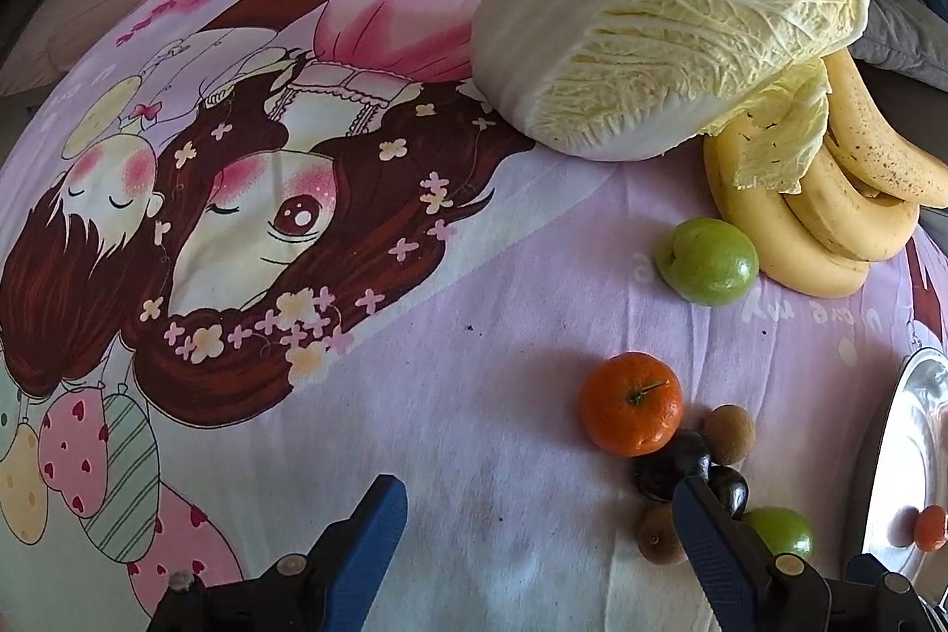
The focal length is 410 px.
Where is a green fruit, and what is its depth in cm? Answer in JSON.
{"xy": [709, 262], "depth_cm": 15.3}
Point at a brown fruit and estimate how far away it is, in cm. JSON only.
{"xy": [728, 427], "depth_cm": 15.7}
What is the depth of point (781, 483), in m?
0.178
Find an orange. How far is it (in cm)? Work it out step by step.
Pixel: (630, 406)
Edge pixels: (582, 423), (680, 387)
Size in pixels = sqrt((680 - 582)^2 + (423 - 387)^2) = 104 px
True size ≈ 3.7 cm
Distance = focal length * true size / size in pixels = 410 * 3.7 / 104 = 14.6 cm
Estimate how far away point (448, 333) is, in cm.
14.9
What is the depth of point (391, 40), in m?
0.167
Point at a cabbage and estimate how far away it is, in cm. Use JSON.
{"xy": [630, 31], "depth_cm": 9.0}
